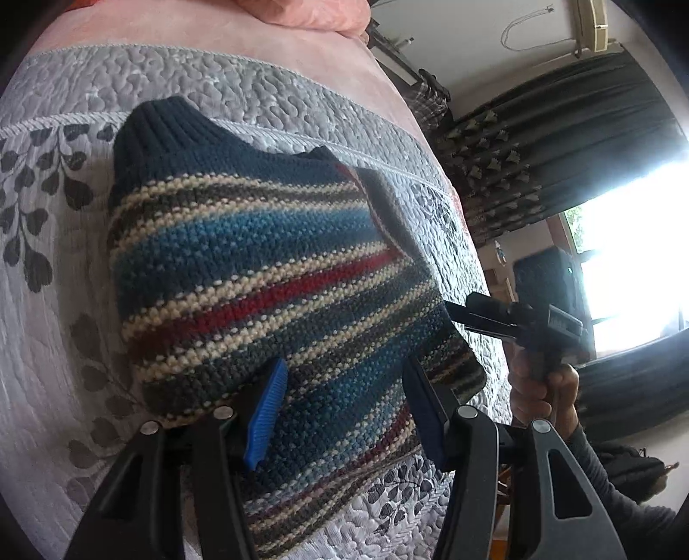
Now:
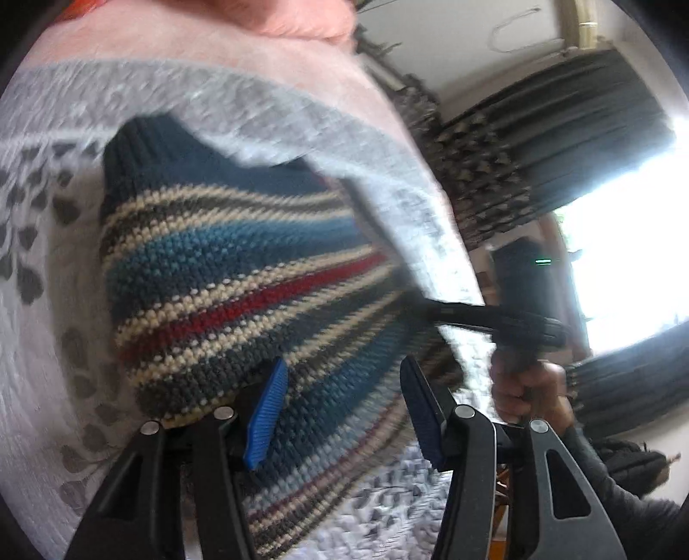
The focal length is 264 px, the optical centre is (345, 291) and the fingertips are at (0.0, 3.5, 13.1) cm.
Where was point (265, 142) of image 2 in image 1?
[282, 133]
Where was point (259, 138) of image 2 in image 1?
[276, 128]
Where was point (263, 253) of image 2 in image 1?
[274, 247]
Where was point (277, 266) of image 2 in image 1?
[287, 262]
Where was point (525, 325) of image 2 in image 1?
[539, 327]
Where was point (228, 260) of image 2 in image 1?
[237, 254]
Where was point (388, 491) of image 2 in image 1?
[398, 486]
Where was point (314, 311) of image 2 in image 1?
[323, 310]
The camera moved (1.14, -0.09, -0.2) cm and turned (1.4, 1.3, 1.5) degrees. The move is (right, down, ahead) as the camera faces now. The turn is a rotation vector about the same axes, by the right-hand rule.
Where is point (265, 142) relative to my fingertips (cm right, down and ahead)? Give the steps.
Match in image 1: (282, 133)
Lens distortion: too large to triangulate
Estimated depth ≈ 25.3 cm
Right of the camera ≈ -9.0 cm
Down from the camera ≈ -16.7 cm
From the fingertips = (right, down, depth) − fingertips = (-9.0, -16.7, 25.3) − (0.0, 3.5, 13.1) = (-9.0, -20.2, 12.2) cm
Between the fingers? no
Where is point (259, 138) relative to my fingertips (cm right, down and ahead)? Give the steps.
Match in image 1: (276, 128)
Lens distortion: too large to triangulate
Estimated depth ≈ 24.9 cm
Right of the camera ≈ -9.6 cm
Down from the camera ≈ -17.3 cm
From the fingertips = (right, down, depth) − fingertips = (-9.6, -17.3, 24.9) − (0.0, 3.5, 13.1) = (-9.6, -20.8, 11.8) cm
Between the fingers? no
